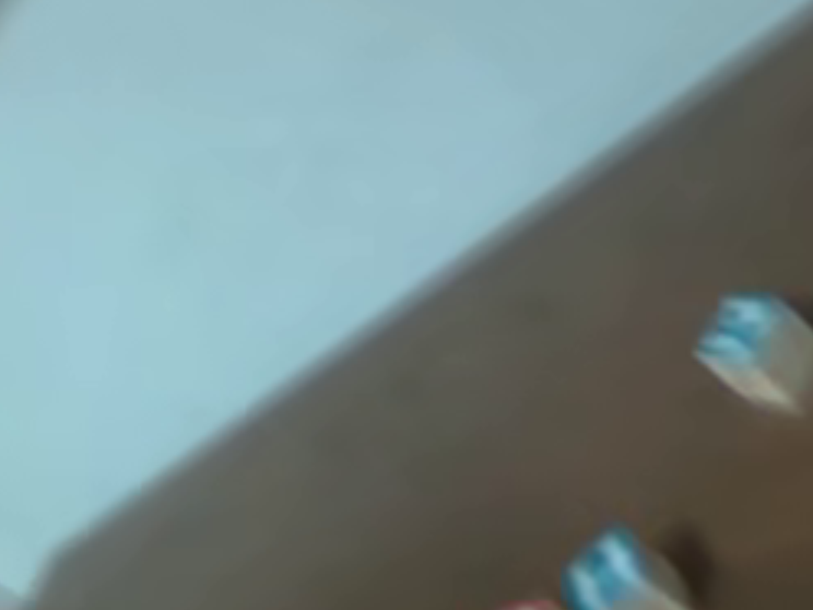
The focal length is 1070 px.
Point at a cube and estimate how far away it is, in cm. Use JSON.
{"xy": [765, 349], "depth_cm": 39.6}
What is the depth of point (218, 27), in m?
0.727
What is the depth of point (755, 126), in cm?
56.1
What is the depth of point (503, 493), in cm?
51.9
